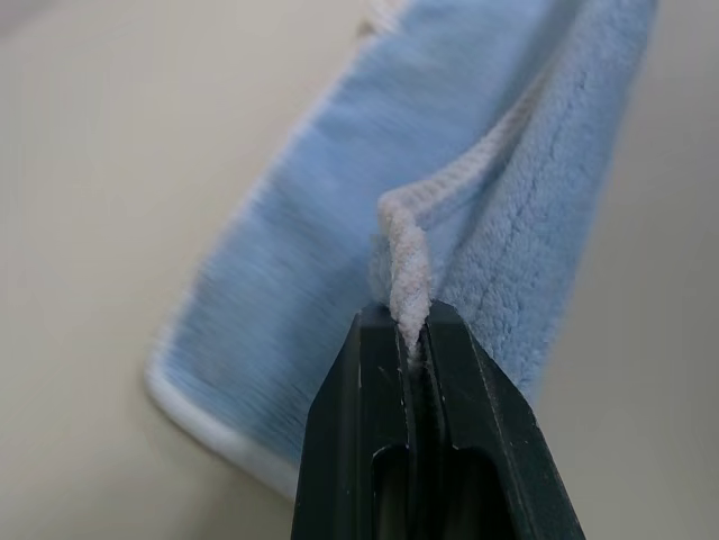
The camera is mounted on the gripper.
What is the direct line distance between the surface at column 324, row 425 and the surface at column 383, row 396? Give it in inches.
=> 0.4 inches
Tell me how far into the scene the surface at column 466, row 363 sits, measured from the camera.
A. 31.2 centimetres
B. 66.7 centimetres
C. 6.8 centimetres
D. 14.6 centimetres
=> C.
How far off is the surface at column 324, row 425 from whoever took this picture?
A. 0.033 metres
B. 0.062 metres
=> B.
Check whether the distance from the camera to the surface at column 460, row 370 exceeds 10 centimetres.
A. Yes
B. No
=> B.
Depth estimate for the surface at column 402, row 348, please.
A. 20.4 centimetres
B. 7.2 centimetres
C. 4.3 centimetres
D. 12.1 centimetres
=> B.
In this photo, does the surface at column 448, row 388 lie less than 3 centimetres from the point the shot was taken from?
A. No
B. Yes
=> A.
